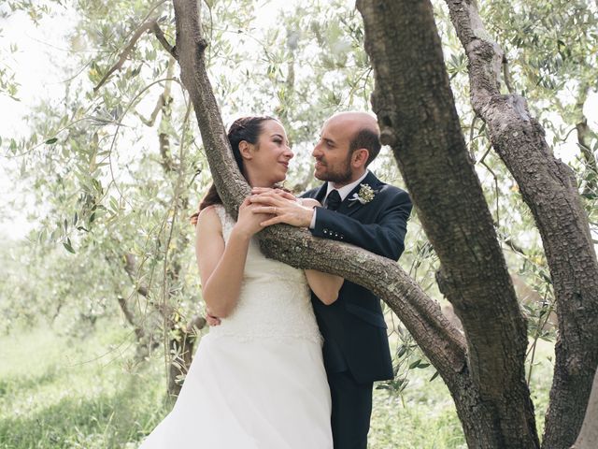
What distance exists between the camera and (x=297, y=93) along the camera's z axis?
5.57 metres

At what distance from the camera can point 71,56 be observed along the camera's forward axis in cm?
631

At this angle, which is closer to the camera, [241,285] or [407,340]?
[241,285]

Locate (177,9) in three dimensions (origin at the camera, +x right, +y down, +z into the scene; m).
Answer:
(-0.46, -0.81, 2.79)

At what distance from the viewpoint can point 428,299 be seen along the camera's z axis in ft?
7.54

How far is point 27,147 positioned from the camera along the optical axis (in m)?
3.24

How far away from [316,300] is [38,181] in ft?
7.49

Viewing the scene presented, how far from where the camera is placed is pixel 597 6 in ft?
12.0

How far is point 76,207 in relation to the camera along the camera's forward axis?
3.52 m

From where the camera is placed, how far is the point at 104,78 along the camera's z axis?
315 cm

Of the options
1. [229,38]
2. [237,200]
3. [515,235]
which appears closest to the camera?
[237,200]

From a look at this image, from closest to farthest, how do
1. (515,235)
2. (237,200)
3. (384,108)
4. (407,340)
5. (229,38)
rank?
(384,108), (237,200), (407,340), (229,38), (515,235)

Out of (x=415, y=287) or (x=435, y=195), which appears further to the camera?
(x=415, y=287)

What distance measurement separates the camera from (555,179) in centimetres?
228

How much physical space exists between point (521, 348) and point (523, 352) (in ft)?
0.07

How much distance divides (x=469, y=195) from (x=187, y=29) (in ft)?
4.70

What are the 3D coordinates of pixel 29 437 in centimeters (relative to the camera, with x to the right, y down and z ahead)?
(-242, 191, 661)

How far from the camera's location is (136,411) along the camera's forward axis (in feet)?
23.4

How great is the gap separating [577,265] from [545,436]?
52cm

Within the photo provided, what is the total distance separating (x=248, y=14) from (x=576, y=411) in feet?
10.8

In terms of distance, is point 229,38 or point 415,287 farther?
point 229,38

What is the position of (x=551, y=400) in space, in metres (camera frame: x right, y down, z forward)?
(0.75, 0.52, 2.19)

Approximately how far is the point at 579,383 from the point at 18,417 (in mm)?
6646
